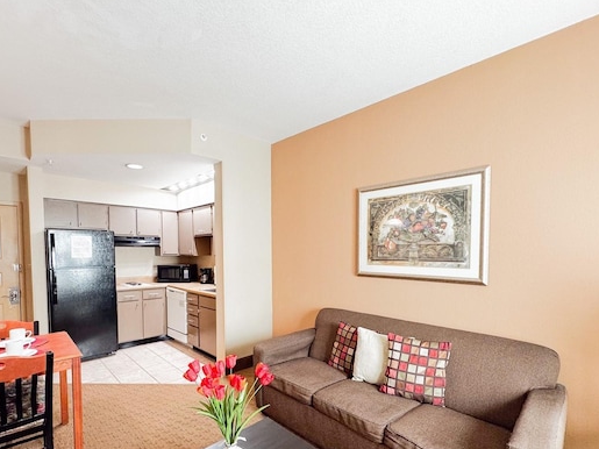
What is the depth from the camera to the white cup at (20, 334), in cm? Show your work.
Edges: (8, 337), (32, 334)
True size parallel to the image plane ≈ 16.1 cm
Apparent size = √((32 - 8)² + (337 - 334)²) = 24 px
Focal length ≈ 310 px
Depth = focal length × true size / apparent size = 310 × 16.1 / 24 = 208.0 cm
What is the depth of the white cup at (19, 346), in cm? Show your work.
Edges: (4, 349), (30, 345)
True size parallel to the image plane ≈ 16.0 cm
Apparent size = √((30 - 4)² + (349 - 345)²) = 26 px
Depth = focal length × true size / apparent size = 310 × 16.0 / 26 = 190.8 cm
